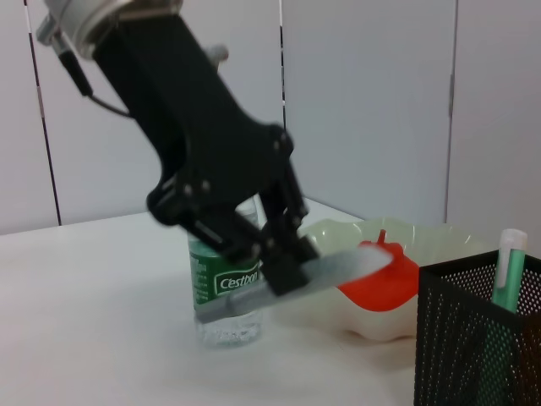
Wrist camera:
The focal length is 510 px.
how far is it the fruit plate located at (338, 315) to the orange located at (382, 279)
(Unit: inches)
=> 1.9 inches
Next, the distance between the surface at (4, 57) and the surface at (143, 19). (Unit: inches)
=> 22.7 inches
Need depth of the orange located at (382, 279) from the camera. (Unit: inches)
=> 17.1 inches
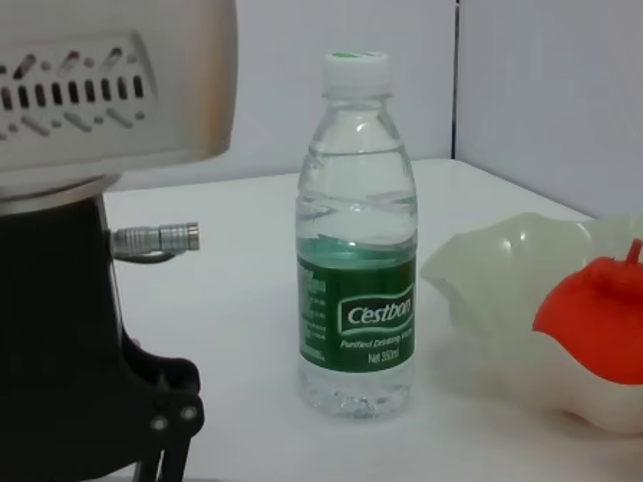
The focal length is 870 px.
how far is it the surface at (574, 144) to the orange located at (625, 322)
(Unit: inches)
=> 14.1 inches
Next, the distance between the surface at (478, 128) and the bottle located at (358, 297). (Unit: inches)
=> 20.7 inches
Need depth of the orange located at (625, 322) from the camera. (Unit: inches)
=> 16.5 inches
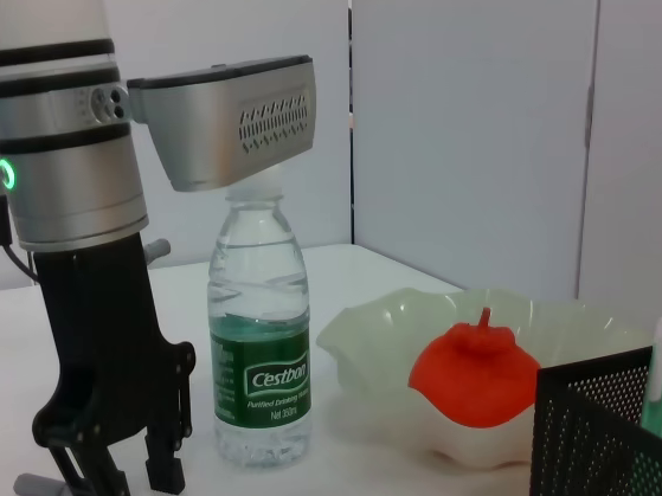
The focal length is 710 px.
how far is it the bottle located at (257, 346) to the surface at (224, 301)
(Unit: inches)
=> 1.2 inches
Next, the distance between the fruit plate located at (379, 333) and the orange located at (477, 375). (Unit: inches)
=> 4.7 inches
Need depth of the fruit plate located at (379, 333) from the camera. (Unit: inches)
=> 21.1 inches
